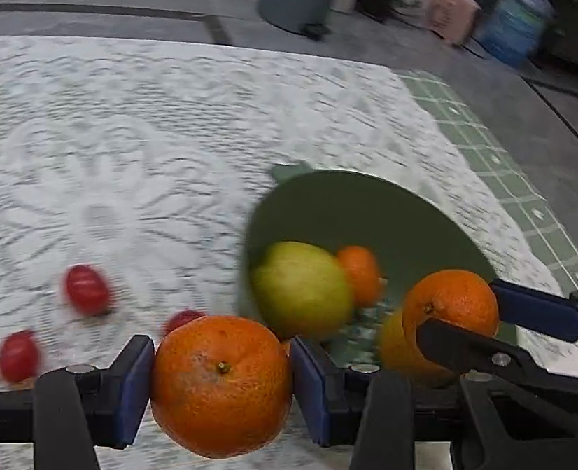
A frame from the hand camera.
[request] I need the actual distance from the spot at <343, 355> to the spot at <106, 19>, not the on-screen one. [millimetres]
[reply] It comes to 1340 mm.
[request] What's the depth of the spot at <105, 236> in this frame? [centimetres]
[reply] Its depth is about 35.9 cm.
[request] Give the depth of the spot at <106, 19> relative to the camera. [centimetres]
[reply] It's about 135.5 cm away.
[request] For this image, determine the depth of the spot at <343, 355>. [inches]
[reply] Roughly 14.4 in.
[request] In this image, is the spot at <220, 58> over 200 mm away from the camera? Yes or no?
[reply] yes
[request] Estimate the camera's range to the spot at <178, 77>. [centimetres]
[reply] Its depth is about 52.5 cm.
